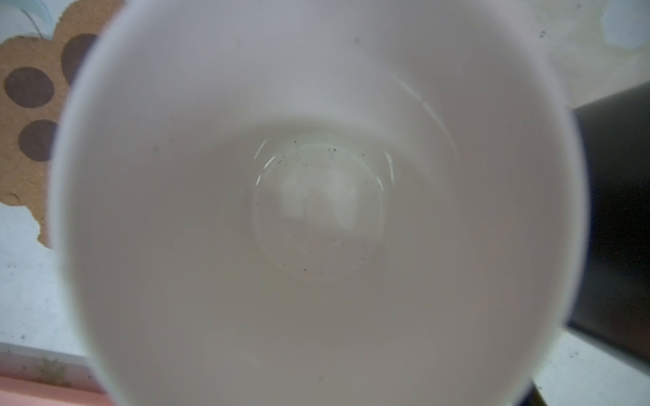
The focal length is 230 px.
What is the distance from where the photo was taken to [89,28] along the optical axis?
0.118 m

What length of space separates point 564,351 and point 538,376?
0.068ft

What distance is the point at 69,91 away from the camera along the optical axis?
119 millimetres

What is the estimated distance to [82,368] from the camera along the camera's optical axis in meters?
0.134

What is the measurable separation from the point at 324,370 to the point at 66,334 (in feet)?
0.533

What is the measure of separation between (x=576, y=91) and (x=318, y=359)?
0.618ft

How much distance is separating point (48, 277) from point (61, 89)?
9.8 centimetres

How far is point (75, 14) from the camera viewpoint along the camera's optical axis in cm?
11.8

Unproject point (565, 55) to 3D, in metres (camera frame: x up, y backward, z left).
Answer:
(0.083, -0.126, -0.137)

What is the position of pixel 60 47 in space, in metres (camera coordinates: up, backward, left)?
(0.082, -0.118, 0.133)

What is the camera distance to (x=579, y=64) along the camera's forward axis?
12.7 cm

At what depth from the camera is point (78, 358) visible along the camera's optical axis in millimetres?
134

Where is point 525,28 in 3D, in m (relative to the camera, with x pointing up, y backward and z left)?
(0.096, -0.125, -0.114)

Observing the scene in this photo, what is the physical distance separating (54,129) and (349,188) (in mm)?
158

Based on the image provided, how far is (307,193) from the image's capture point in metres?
0.120

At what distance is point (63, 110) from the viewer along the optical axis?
0.392 ft

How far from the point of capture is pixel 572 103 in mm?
128
